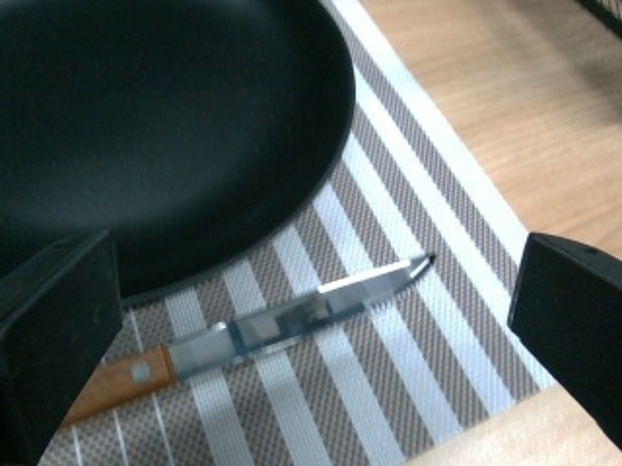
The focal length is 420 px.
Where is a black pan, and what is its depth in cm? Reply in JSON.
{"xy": [137, 117], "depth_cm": 18.3}
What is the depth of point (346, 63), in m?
0.18
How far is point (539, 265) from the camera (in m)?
0.08
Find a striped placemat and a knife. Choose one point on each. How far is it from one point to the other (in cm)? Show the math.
Striped placemat: at (354, 399), depth ≈ 14.2 cm
Knife: at (265, 331), depth ≈ 14.8 cm
Gap in the image plane ≈ 3.7 cm
Depth gap = 14.8 - 14.2 = 0.6 cm
Straight-line distance = √(gap in the image plane² + depth gap²) = √(3.7² + 0.6²) = 3.7 cm
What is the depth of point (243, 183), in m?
0.17
